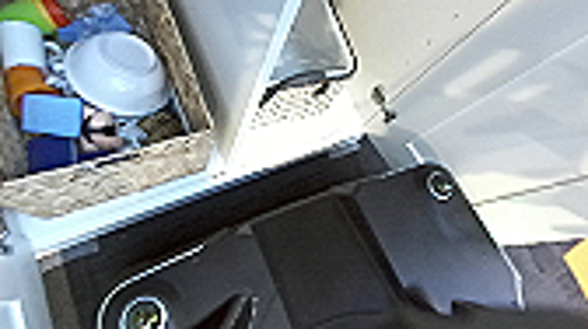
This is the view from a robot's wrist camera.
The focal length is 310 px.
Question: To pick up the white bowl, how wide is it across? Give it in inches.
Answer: 5 inches

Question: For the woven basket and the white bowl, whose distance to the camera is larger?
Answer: the white bowl

